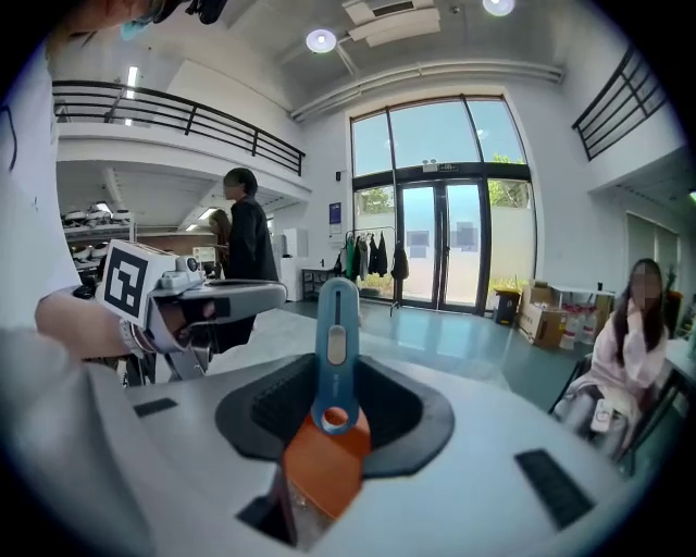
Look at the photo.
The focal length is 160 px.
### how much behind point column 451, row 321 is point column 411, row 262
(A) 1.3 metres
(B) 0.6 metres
B

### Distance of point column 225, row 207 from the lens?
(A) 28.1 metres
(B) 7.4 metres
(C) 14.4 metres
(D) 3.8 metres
D

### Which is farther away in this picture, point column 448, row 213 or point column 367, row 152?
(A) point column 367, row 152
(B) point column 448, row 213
A

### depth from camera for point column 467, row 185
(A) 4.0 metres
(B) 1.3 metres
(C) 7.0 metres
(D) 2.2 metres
D

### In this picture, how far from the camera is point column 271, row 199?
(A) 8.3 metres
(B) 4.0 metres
B

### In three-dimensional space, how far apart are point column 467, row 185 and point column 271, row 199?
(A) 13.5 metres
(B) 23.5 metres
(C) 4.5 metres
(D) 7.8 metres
C

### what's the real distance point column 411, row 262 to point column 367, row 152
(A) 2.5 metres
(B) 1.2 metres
A

